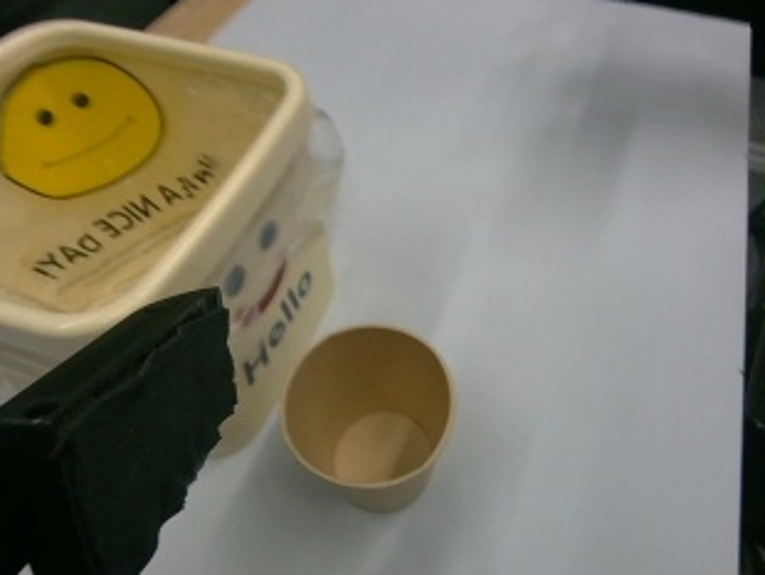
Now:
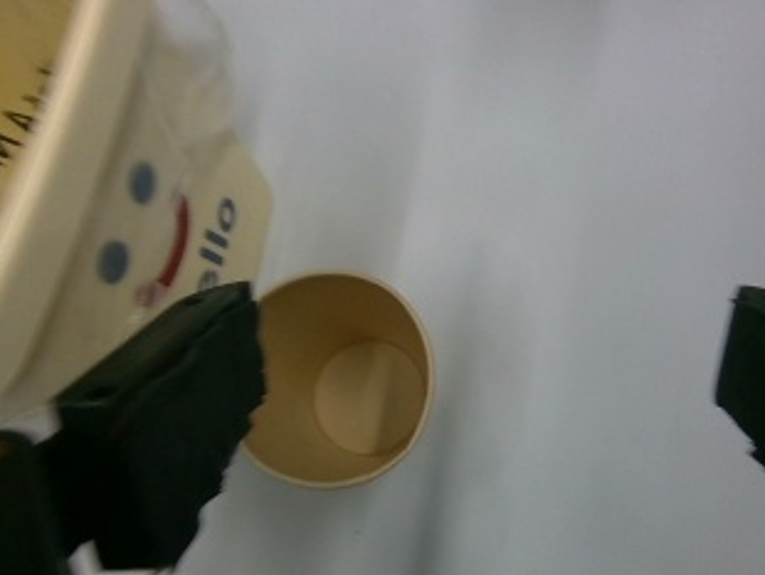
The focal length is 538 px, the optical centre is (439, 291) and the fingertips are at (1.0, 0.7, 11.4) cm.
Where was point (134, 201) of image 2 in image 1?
[260, 244]
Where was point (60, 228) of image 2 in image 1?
[222, 239]
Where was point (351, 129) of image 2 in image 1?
[407, 251]
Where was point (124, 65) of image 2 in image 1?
[288, 154]
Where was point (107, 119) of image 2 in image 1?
[268, 183]
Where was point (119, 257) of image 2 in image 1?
[239, 279]
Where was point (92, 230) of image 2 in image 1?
[233, 253]
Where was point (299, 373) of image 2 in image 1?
[330, 422]
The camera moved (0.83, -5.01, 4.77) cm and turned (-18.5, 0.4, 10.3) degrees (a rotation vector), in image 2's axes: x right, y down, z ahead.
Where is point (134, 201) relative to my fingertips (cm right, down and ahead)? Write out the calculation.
Same point in image 1: (260, 244)
Lens distortion: small
Without the rotation = (260, 244) rotated by (18.5, -0.4, -10.3) degrees = (220, 95)
Shift in y = 95 - 201 = -106 px
Pixels from centre = 95 - 291 = -196 px
Depth = (focal length · move down - pixels from centre · move ahead) / shift = (538 · (-5.01) - (-196) · 4.77) / (-106) = (-2695.38 - (-934.92)) / (-106) = -1760.46 / (-106) = 16.6 cm
Right of the camera = (x - centre x) · depth / focal length = (134 - 439) · 16.6 / 538 = -9.4 cm
Down from the camera = (y - centre y) · depth / focal length = (201 - 291) · 16.6 / 538 = -2.8 cm
Offset = (right, down, depth) - fingertips = (-9.4, -2.8, 16.6) - (1.0, 0.7, 11.4) = (-10.4, -3.5, 5.2) cm
Between the fingers? no
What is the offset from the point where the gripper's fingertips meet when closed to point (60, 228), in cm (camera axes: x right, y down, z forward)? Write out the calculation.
Same point in image 1: (222, 239)
Lens distortion: small
Without the rotation = (222, 239) rotated by (18.5, -0.4, -10.3) degrees = (178, 97)
Shift in y = 97 - 228 = -131 px
Pixels from centre = 97 - 291 = -194 px
Depth = (focal length · move down - pixels from centre · move ahead) / shift = (538 · (-5.01) - (-194) · 4.77) / (-131) = (-2695.38 - (-925.38)) / (-131) = -1770 / (-131) = 13.5 cm
Right of the camera = (x - centre x) · depth / focal length = (60 - 439) · 13.5 / 538 = -9.5 cm
Down from the camera = (y - centre y) · depth / focal length = (228 - 291) · 13.5 / 538 = -1.6 cm
Offset = (right, down, depth) - fingertips = (-9.5, -1.6, 13.5) - (1.0, 0.7, 11.4) = (-10.5, -2.3, 2.1) cm
Between the fingers? no
